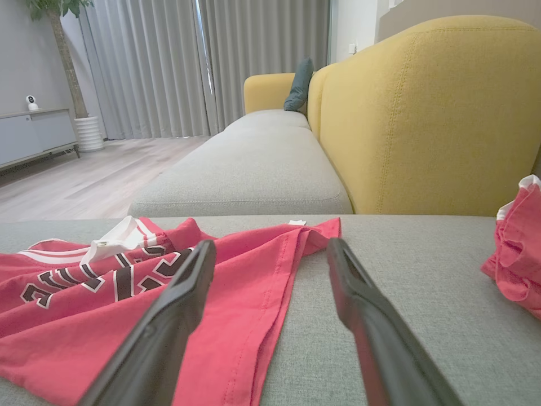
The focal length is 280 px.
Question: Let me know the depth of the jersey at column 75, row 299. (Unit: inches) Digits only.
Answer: 9.5

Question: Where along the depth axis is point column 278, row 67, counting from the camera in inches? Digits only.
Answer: 140.1

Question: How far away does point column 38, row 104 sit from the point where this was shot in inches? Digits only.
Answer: 109.8

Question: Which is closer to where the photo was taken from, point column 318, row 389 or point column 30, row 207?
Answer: point column 318, row 389

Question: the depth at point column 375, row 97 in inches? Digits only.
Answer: 22.3

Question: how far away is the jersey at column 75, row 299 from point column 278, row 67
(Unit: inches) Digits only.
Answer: 148.0

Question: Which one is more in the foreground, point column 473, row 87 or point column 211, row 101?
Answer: point column 473, row 87

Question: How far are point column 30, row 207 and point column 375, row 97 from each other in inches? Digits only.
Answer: 77.8

